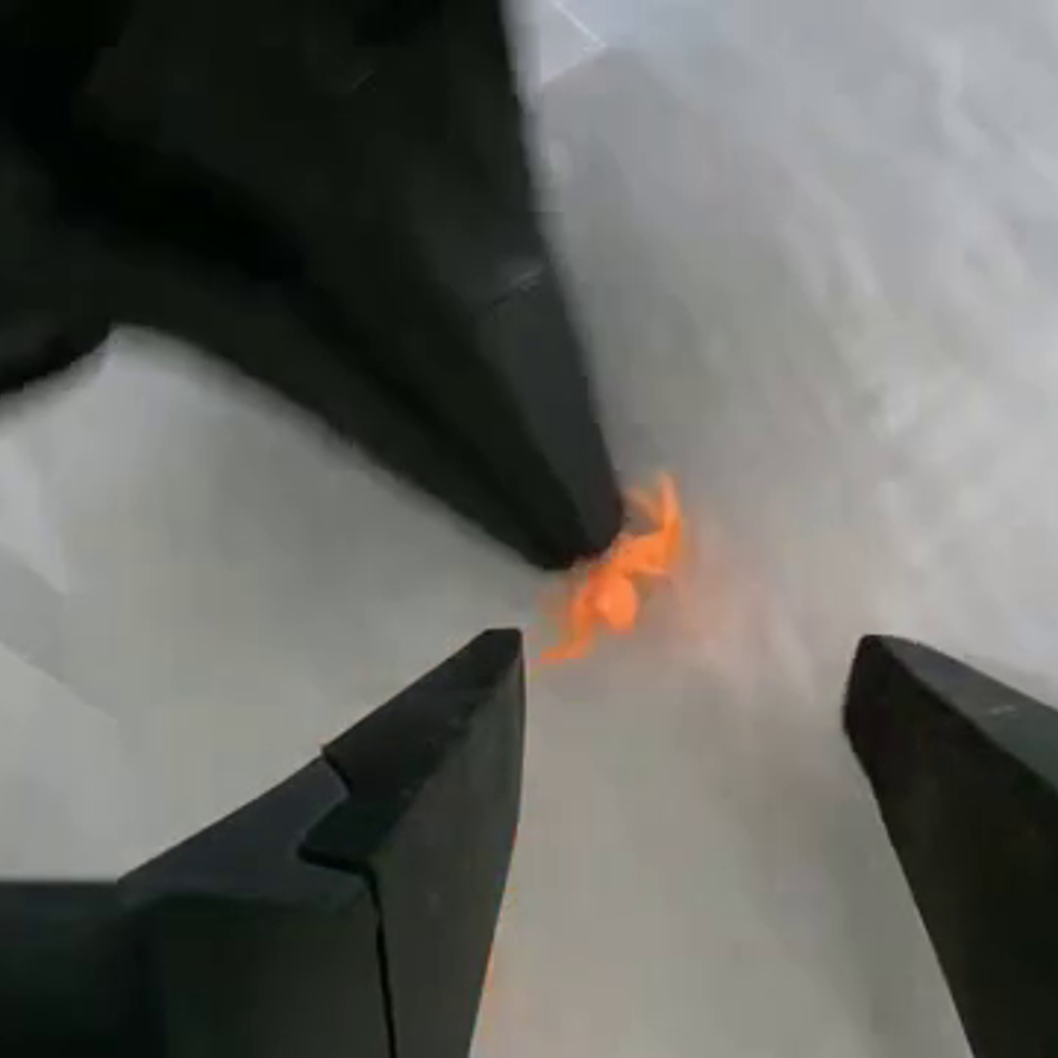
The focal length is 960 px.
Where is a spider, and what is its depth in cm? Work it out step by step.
Location: (618, 577)
Edge pixels: (577, 656), (675, 488)
Apparent size = √((675 − 577)² + (656 − 488)²) = 194 px
True size ≈ 2.8 cm
Depth = focal length × true size ÷ apparent size = 960 × 2.8 ÷ 194 = 13.9 cm
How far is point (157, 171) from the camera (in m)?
0.10
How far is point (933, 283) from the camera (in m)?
0.12
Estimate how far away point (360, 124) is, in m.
0.10
